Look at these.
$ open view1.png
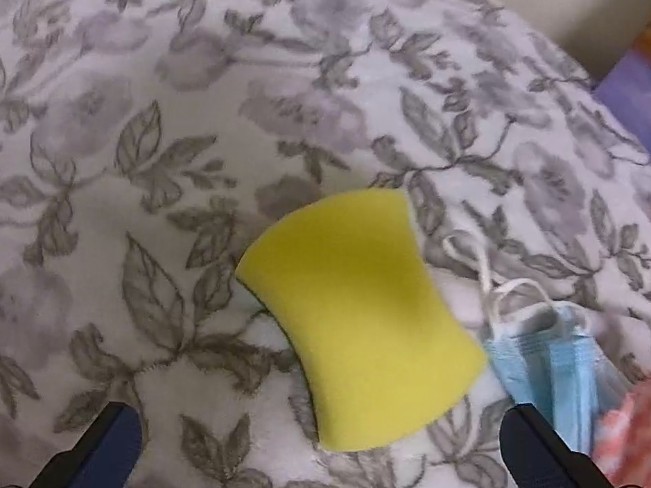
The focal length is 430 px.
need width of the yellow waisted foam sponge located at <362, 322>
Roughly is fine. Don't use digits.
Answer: Six centimetres
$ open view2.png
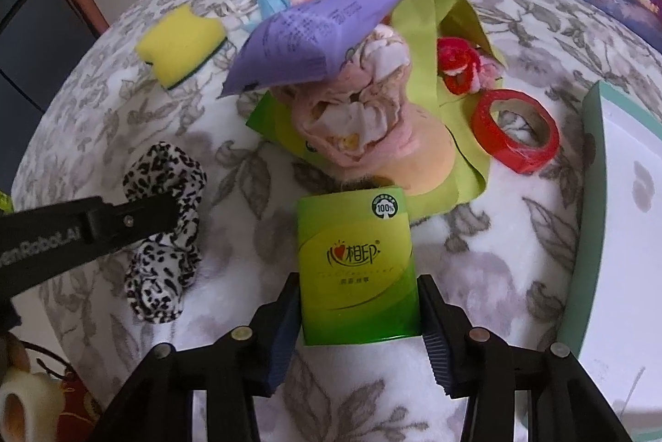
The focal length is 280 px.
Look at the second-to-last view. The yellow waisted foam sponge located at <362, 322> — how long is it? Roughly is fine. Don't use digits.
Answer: Ten centimetres
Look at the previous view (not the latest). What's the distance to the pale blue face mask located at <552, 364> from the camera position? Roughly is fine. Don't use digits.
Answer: Eighteen centimetres
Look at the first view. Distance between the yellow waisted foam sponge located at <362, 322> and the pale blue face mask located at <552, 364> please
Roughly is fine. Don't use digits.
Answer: Ten centimetres
